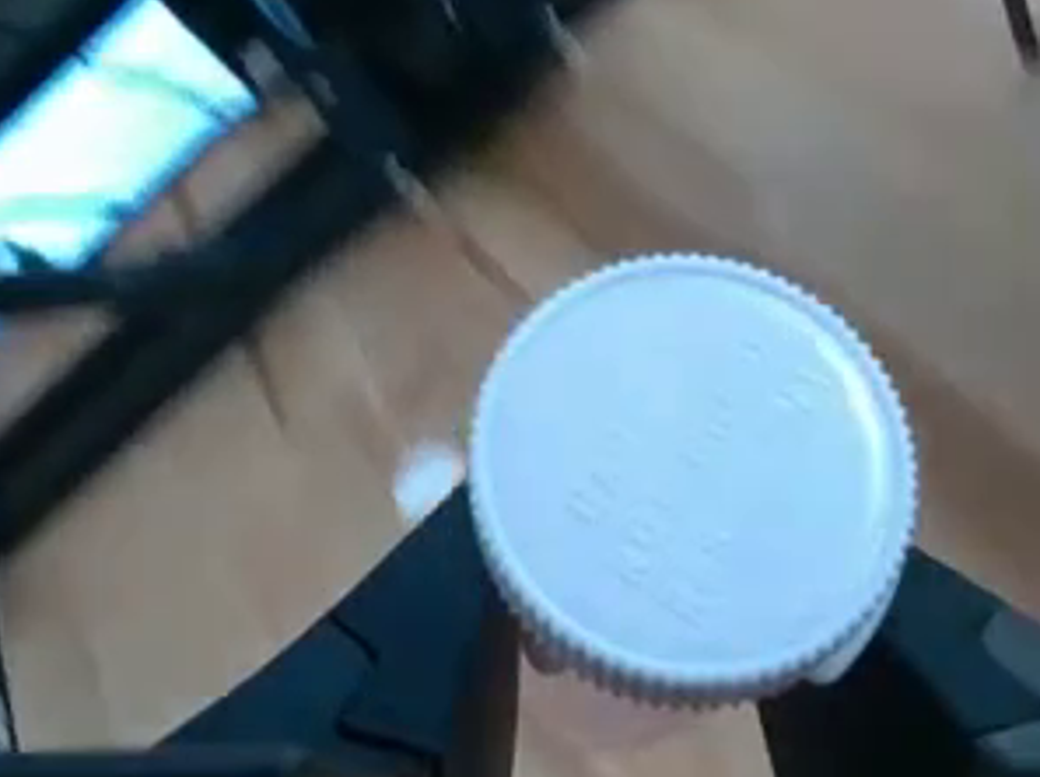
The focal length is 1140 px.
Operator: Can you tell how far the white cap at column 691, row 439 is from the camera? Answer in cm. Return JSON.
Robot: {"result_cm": 6.9}
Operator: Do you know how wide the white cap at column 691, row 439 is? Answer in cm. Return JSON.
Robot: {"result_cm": 2.7}
